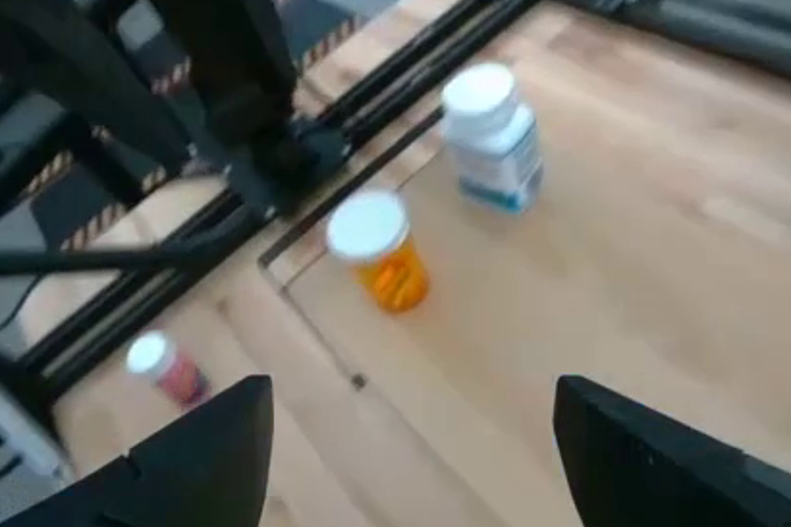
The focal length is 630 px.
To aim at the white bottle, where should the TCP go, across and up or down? right: 5.9 centimetres; up: 2.5 centimetres
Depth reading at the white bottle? roughly 33.9 centimetres
